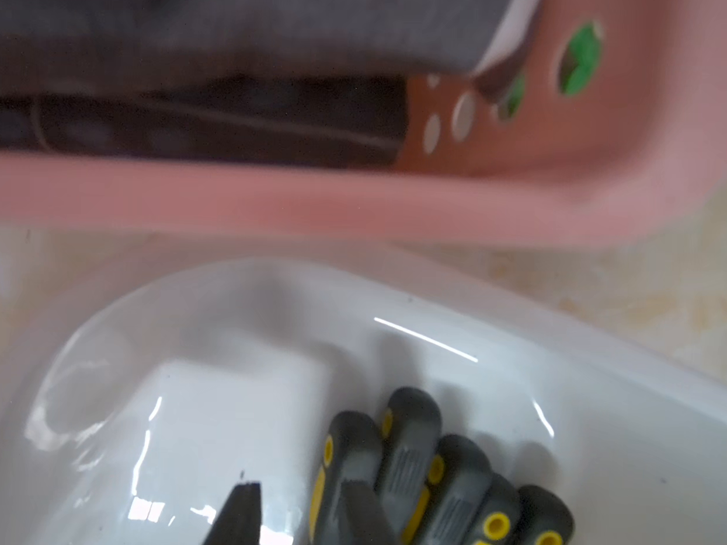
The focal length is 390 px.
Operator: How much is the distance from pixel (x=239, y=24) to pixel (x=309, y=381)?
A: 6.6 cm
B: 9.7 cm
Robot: B
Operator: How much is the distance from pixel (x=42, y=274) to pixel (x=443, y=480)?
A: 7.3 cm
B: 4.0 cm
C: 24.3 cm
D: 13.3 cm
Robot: D
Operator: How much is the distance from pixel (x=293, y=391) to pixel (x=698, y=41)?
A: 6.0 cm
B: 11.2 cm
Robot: B
